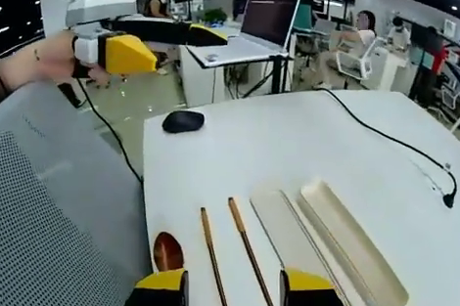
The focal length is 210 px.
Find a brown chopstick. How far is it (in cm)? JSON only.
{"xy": [203, 210], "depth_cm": 30.8}
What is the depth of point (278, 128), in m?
0.46
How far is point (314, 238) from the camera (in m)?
0.27
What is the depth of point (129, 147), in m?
1.71
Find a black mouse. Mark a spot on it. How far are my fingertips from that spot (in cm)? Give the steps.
Where the fingertips would meet: at (247, 263), depth: about 12.8 cm
Black mouse: at (178, 121), depth: about 44.7 cm
Forward = object depth - fingertip depth = 44.7 - 12.8 = 31.9 cm
Right of the fingertips: about -12.9 cm
Down from the fingertips: about -18.7 cm
Straight-line distance = sqrt(forward^2 + right^2 + down^2) = sqrt(31.9^2 + (-12.9)^2 + (-18.7)^2) = 39.2 cm
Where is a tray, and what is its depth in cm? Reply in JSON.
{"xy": [354, 251], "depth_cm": 23.8}
